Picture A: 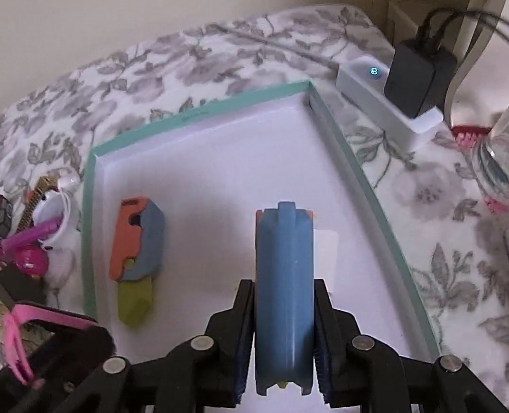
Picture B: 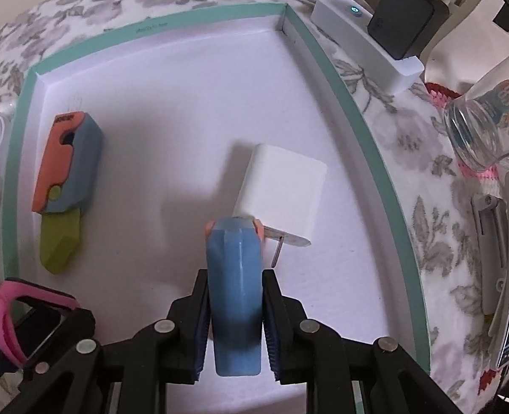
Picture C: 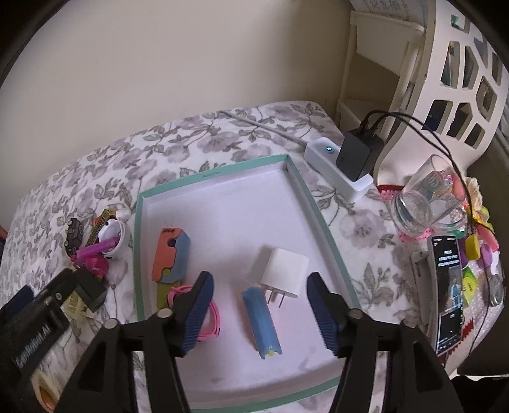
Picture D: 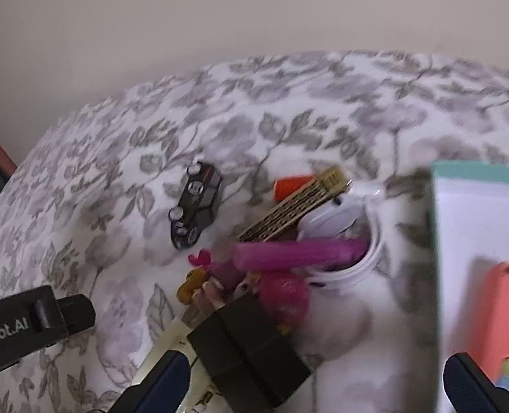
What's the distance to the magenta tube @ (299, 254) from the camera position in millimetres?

Approximately 157 mm

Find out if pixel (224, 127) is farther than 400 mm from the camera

No

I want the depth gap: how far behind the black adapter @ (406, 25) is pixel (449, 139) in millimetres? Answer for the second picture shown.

Approximately 53 mm

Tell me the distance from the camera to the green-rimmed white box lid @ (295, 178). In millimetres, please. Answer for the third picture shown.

Approximately 264 mm

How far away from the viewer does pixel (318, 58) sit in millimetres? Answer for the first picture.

Approximately 315 mm

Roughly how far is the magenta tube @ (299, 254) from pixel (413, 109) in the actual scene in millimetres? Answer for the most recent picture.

Approximately 197 mm

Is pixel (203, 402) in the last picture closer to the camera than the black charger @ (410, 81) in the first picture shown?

Yes

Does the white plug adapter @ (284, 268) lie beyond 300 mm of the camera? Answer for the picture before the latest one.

No

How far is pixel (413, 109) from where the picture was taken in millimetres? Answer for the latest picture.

Approximately 253 mm

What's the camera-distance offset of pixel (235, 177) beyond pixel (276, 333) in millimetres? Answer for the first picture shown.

Approximately 163 mm

